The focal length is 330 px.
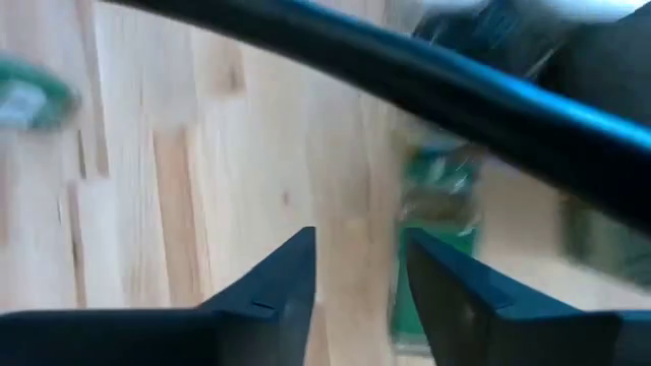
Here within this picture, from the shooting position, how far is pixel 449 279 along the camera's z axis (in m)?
0.073

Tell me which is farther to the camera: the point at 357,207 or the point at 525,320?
the point at 357,207

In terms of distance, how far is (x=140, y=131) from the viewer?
288mm

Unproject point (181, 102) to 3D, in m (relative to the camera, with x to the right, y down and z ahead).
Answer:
(-0.129, -0.071, 0.285)

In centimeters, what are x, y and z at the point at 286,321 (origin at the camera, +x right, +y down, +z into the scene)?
(-0.8, 2.7, 6.3)

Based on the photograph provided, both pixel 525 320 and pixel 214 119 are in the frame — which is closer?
pixel 525 320

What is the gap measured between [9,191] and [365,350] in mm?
350

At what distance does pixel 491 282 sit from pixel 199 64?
0.289m

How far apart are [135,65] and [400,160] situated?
9.69 inches

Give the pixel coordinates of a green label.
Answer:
(432,212)

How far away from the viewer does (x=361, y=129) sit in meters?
0.269

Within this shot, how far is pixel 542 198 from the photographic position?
210 millimetres

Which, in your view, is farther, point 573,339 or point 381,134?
point 381,134

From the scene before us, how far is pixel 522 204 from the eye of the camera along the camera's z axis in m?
0.211

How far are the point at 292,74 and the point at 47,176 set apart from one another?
24.2cm

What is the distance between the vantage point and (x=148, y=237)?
285mm

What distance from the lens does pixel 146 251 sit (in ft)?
0.936

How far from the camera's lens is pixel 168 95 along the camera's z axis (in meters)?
0.286
